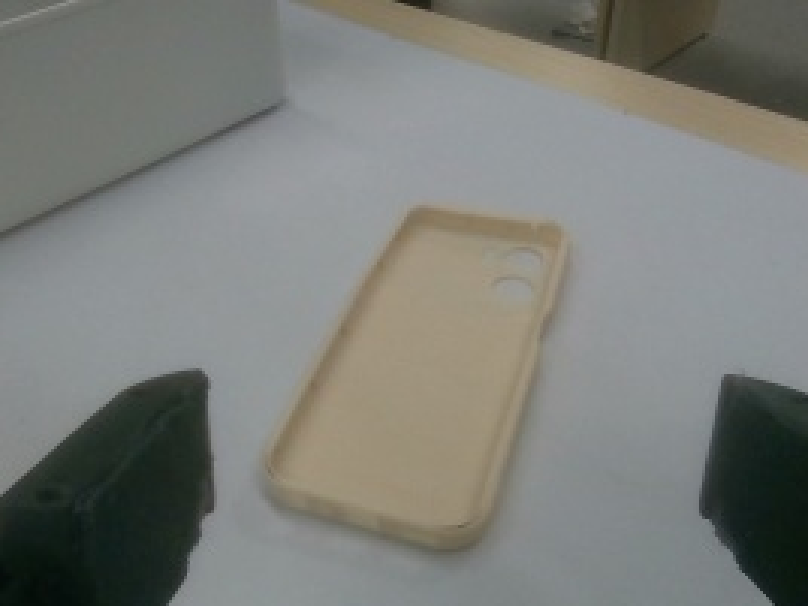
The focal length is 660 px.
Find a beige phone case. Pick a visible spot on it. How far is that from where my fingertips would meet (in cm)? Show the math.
Where the fingertips would meet: pixel (449, 399), depth ≈ 11.2 cm
Beige phone case: pixel (387, 456), depth ≈ 23.6 cm
Forward = object depth - fingertip depth = 23.6 - 11.2 = 12.4 cm
Right of the fingertips ≈ -1.2 cm
Down from the fingertips ≈ 2.8 cm
Distance = sqrt(forward^2 + right^2 + down^2) = sqrt(12.4^2 + (-1.2)^2 + 2.8^2) = 12.8 cm
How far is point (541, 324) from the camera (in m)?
0.271
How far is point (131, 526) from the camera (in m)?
0.071
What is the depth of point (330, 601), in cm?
20.2
